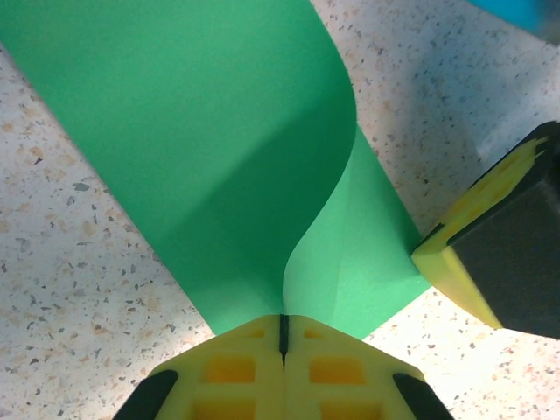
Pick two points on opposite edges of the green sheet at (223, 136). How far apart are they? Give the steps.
Real span ≈ 10.3 cm
Edges: (125, 210), (337, 53)
Apparent span = sqrt((337 - 125)^2 + (210 - 53)^2) = 264 px
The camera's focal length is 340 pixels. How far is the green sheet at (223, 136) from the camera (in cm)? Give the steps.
Depth = focal length * real span / apparent span = 340 * 10.3 / 264 = 13.3 cm
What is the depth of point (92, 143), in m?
0.119
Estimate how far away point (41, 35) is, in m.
0.114
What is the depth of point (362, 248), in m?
0.145
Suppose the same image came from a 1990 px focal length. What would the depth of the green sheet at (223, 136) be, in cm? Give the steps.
Depth = focal length * real span / apparent span = 1990 * 10.3 / 264 = 77.6 cm
